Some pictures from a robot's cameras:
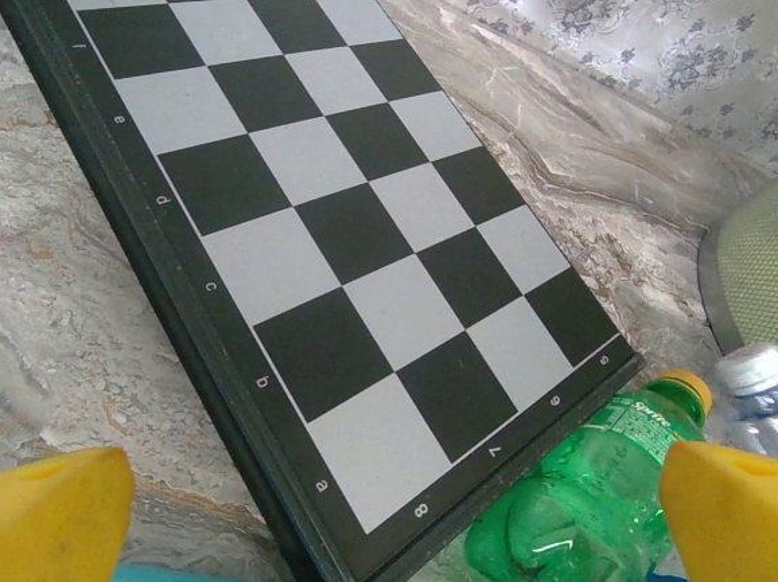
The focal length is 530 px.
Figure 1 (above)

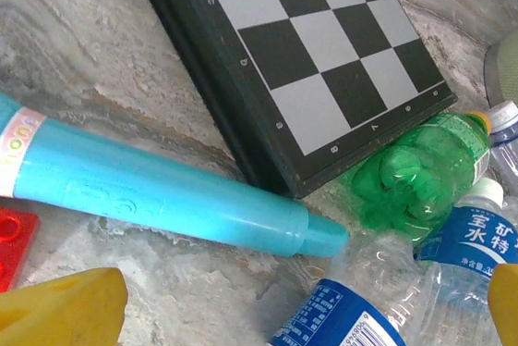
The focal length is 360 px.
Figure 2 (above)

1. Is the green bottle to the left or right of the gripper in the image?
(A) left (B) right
(B)
